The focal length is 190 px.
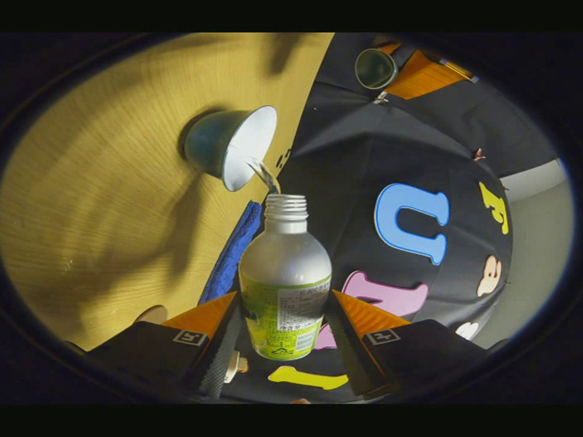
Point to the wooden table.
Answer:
(94,199)

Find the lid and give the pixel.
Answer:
(376, 67)

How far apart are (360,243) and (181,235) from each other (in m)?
0.48

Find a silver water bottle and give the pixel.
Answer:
(286, 266)

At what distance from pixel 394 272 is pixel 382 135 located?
526mm

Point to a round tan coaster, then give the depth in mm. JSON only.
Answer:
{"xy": [154, 314], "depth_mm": 136}

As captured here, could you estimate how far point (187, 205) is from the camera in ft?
0.55

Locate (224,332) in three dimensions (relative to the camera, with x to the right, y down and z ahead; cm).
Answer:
(-3.6, 6.9, 7.5)

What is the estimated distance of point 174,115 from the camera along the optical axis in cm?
8.5

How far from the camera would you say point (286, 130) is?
1.440 ft

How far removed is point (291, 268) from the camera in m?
0.10

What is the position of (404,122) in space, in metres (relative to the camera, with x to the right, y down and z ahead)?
(0.416, -0.412, 0.458)

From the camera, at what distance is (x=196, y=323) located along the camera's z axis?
7.9 centimetres

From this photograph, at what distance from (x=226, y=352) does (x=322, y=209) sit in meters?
0.53

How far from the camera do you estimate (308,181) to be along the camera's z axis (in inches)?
24.60

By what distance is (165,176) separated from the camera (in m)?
0.12

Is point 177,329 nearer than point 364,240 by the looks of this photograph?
Yes

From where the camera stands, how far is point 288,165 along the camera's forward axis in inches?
25.98

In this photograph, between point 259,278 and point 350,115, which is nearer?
point 259,278

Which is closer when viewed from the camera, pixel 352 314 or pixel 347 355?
pixel 347 355

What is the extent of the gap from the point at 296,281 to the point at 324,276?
2.1 centimetres

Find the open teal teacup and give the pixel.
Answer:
(231,145)
